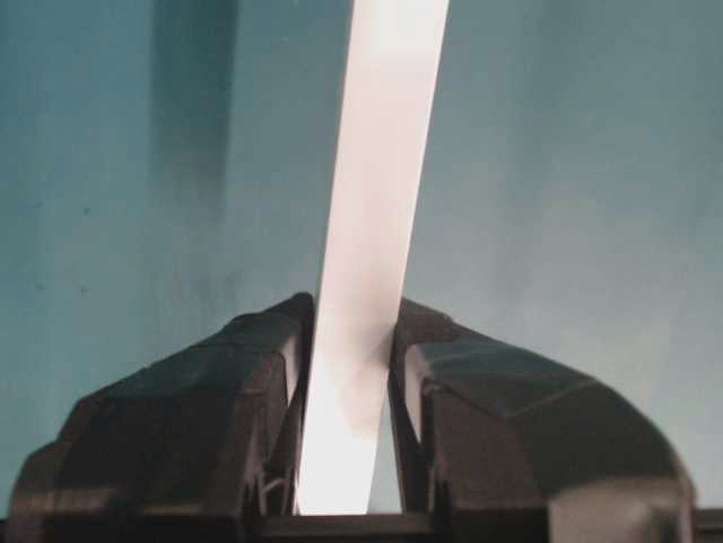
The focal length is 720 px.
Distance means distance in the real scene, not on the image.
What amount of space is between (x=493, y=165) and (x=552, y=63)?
1.94 inches

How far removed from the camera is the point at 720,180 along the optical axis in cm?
31.4

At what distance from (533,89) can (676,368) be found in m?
0.15

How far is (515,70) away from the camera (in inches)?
12.06

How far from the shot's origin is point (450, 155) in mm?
319

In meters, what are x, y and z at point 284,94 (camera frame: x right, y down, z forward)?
(-0.027, -0.074, 0.307)

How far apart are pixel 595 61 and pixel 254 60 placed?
0.14 meters

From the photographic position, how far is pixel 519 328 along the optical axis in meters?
0.34

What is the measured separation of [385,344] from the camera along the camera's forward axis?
0.14 metres

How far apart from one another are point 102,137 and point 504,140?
17.5cm

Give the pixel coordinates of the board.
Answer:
(383, 170)

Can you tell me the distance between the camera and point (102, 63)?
0.30 m

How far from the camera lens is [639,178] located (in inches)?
12.48

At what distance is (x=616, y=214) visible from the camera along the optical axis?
32.3 cm

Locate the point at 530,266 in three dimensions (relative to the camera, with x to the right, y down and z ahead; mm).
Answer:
(84, 0, 334)
